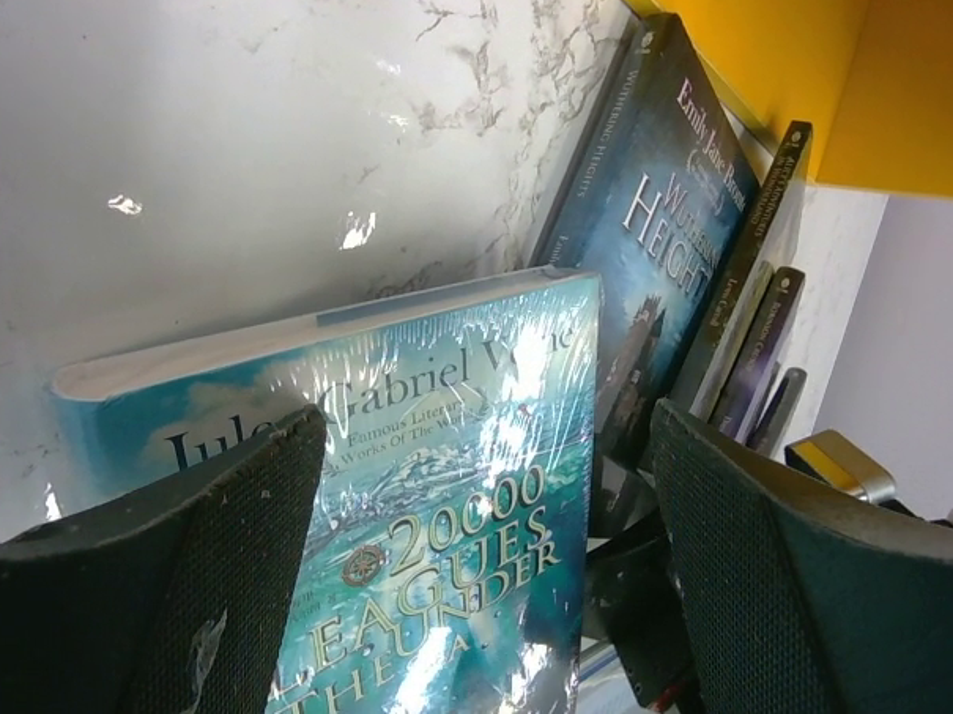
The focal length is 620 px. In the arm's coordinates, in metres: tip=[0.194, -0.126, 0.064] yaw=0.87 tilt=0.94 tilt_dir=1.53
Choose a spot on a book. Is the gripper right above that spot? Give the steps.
Book: at (437, 604)
Where the gripper would land: (413, 385)
Gap right in the picture ~ 0.003 m
Gap up in the picture ~ -0.077 m
Picture right, in the arm's axes = (cos(yaw), sin(yaw)) = (cos(0.87), sin(0.87)) = (0.645, 0.764)
Picture up, in the arm's axes = (-sin(yaw), cos(yaw)) = (-0.764, 0.645)
Move = gap right * picture right + gap up * picture up = 0.003 * (0.645, 0.764) + (-0.077) * (-0.764, 0.645) = (0.061, -0.047) m
Target = tip + move = (0.194, -0.126) + (0.061, -0.047) = (0.255, -0.173) m
Length of the move = sqrt(0.061**2 + (-0.047)**2) = 0.077 m
Lined up (within 0.02 m)? 0.077 >= 0.02, so no
